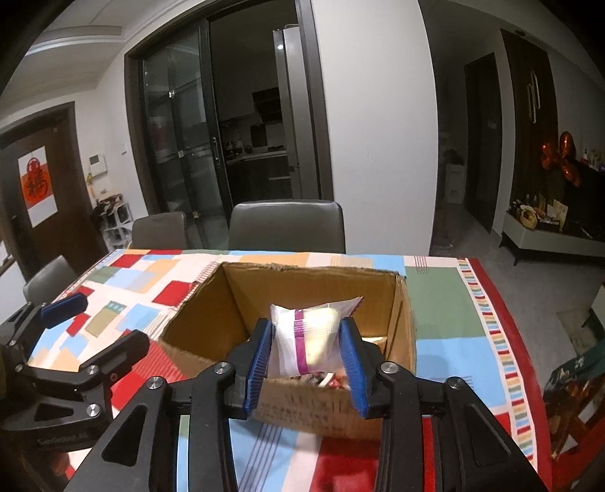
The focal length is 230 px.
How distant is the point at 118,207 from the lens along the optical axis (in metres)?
1.566

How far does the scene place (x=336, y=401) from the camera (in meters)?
0.149

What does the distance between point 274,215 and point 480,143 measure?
294.9 centimetres

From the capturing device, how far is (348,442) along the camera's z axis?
0.214m

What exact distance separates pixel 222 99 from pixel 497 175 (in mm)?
3934

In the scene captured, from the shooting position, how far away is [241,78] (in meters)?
2.653

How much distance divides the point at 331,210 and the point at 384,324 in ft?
1.343

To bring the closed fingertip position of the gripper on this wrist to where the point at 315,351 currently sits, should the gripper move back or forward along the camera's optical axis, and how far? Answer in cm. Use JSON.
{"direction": "back", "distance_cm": 2.1}

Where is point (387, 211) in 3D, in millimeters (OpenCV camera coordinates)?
(465, -284, 1264)

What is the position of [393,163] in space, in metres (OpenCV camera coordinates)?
(0.469, -0.519, 1.109)

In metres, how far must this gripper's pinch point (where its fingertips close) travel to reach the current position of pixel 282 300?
0.182

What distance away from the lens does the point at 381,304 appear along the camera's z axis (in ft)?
0.895

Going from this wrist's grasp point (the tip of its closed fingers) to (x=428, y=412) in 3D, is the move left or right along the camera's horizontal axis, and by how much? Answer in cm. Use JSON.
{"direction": "right", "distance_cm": 4.0}

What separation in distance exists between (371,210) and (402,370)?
130.0 centimetres

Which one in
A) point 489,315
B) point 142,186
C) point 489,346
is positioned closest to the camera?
point 489,346

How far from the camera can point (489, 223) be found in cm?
206.3

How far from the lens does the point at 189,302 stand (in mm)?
241

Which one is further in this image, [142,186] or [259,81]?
[259,81]

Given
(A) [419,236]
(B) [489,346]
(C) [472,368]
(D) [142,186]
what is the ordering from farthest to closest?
(D) [142,186] > (A) [419,236] > (B) [489,346] > (C) [472,368]

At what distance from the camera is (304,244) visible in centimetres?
66.4

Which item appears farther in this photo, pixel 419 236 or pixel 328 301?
pixel 419 236

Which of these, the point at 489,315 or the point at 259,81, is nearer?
the point at 489,315

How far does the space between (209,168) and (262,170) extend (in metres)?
1.907

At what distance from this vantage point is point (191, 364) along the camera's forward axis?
7.11 inches

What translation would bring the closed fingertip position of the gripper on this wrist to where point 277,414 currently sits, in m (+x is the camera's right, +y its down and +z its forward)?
(-0.030, 0.121, 0.072)

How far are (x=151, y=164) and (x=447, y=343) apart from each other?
2.172 meters

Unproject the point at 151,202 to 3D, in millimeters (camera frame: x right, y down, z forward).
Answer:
(-1336, -504, 1654)
